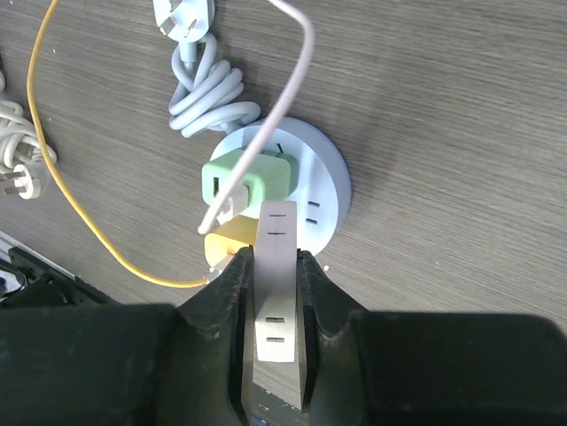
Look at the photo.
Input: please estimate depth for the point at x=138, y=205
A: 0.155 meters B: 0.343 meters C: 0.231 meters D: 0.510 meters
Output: B
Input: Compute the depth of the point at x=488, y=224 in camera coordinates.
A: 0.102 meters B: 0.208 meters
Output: B
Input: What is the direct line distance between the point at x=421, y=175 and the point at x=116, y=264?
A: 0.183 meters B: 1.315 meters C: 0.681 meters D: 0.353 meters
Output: D
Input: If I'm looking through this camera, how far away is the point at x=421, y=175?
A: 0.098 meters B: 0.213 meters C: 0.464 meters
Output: B
